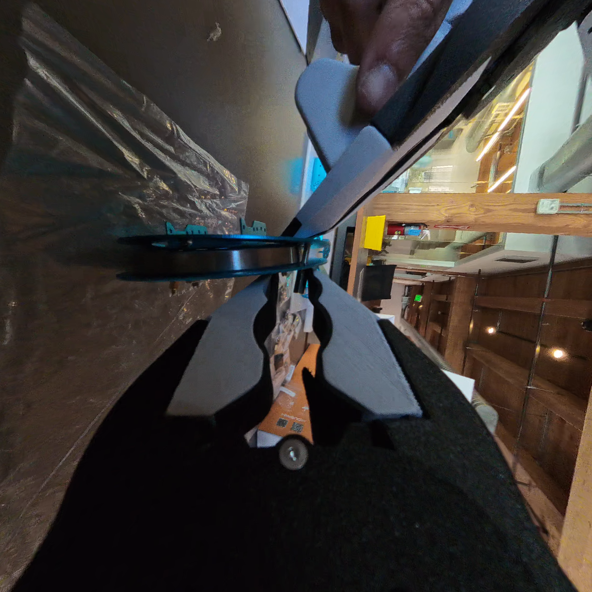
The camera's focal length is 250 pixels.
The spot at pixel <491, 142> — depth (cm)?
392.5 centimeters
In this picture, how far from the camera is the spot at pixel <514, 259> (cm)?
385.7 centimeters
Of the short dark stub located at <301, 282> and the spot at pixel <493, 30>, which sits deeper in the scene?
the short dark stub located at <301, 282>
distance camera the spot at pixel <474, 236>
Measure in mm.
3849 millimeters
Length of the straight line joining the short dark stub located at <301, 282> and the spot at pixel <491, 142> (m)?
5.455 meters
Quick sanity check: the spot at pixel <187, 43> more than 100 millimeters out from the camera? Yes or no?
yes
